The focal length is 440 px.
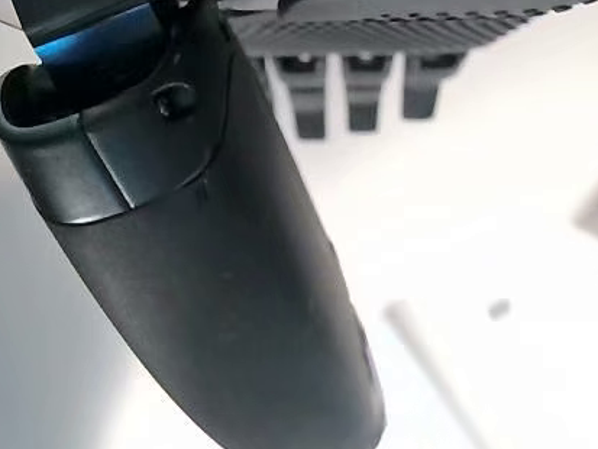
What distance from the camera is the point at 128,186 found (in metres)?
0.058

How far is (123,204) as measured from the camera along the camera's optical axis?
0.058 m

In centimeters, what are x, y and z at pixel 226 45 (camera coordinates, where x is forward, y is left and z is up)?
(6.2, 1.1, 2.6)

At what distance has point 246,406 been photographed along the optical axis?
8.0 centimetres

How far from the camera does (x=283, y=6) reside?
65 mm

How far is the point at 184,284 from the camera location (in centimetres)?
6.7

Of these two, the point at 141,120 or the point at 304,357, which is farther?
the point at 304,357

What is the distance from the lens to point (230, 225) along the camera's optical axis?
6.6 centimetres

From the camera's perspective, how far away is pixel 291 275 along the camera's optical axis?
0.241ft

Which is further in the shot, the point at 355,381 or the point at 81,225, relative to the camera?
the point at 355,381

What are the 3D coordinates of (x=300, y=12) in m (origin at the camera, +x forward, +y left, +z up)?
(0.067, 0.000, 0.034)

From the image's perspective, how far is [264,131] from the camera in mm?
68

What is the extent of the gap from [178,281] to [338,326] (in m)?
0.033

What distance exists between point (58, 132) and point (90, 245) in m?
0.017

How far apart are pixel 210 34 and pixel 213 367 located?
0.173ft

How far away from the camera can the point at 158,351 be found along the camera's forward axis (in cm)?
7.2

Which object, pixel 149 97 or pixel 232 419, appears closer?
pixel 149 97

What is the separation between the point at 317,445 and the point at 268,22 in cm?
7.9

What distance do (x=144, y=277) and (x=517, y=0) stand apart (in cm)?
6.8

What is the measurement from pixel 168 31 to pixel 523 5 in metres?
0.052

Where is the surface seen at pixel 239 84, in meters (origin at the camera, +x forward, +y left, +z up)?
(0.064, 0.009, 0.021)
